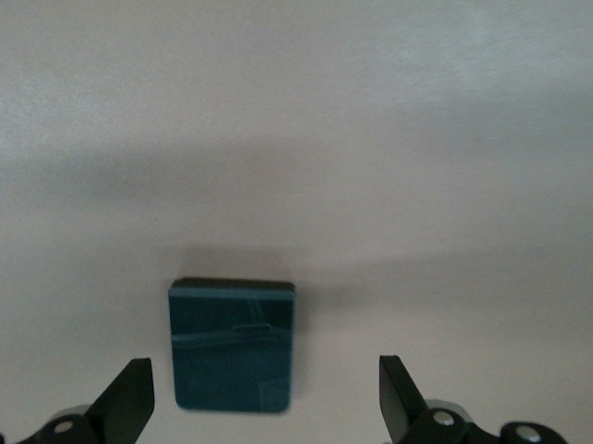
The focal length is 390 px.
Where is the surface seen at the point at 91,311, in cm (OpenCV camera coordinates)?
(-12.6, 5.5, 23.2)

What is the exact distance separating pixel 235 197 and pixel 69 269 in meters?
0.110

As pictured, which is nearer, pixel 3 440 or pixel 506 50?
pixel 3 440

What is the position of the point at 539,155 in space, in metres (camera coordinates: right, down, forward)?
(0.131, -0.036, 0.207)

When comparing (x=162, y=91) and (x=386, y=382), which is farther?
(x=162, y=91)

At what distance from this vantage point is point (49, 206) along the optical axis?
21.4 centimetres

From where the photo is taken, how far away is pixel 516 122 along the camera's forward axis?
0.665ft

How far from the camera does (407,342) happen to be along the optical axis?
23.7cm

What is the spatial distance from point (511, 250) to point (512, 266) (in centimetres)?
1.0

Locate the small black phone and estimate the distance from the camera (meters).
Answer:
(231, 348), 0.220 meters

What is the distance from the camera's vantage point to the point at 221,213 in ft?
0.708

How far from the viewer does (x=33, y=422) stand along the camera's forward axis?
0.252 meters

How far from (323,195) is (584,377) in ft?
0.674

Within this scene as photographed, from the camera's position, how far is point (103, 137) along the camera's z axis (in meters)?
0.204

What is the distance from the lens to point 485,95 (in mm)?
199

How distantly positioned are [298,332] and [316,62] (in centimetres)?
15.5

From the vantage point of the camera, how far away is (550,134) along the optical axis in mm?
204

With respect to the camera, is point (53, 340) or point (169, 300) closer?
point (169, 300)
